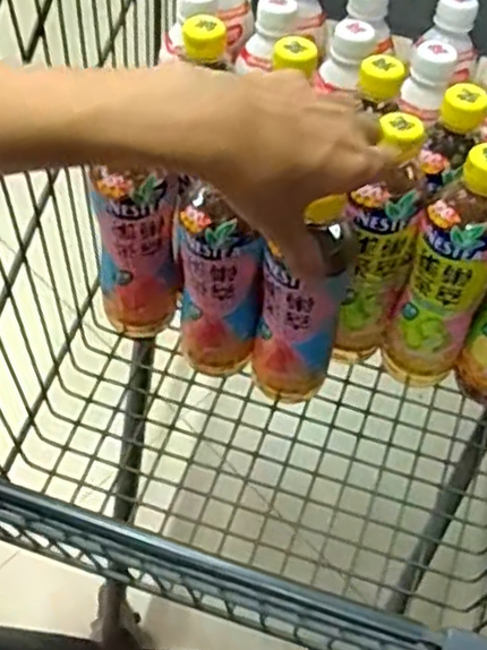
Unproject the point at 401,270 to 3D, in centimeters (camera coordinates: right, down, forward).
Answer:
(12.4, -4.2, 60.8)

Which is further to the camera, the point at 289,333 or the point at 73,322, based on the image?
the point at 73,322

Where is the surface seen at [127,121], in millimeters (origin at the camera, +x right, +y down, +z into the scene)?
(-53, -93, 368)

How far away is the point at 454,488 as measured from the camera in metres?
0.61

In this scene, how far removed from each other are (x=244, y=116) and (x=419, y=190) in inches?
9.10

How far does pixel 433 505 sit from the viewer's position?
60.4 cm

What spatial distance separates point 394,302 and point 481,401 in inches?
5.03

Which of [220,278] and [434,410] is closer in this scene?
[220,278]

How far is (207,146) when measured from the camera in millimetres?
378

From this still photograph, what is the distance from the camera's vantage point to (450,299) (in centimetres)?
58.8

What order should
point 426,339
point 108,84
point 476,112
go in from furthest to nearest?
point 426,339 > point 476,112 > point 108,84

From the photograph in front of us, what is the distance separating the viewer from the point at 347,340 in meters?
0.66

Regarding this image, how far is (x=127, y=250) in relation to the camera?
0.60 m

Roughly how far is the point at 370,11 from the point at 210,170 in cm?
37.2

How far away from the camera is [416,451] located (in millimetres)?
637

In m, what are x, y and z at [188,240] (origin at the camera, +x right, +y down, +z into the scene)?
(-0.038, -0.058, 0.547)

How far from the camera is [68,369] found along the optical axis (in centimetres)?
65.8

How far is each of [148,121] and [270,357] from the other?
0.948 feet

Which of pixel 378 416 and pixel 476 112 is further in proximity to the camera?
pixel 378 416

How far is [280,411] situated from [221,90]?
0.33 metres

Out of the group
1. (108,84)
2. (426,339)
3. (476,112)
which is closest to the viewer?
(108,84)

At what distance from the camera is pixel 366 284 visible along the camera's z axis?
0.62 meters

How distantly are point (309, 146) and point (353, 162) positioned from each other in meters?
0.03
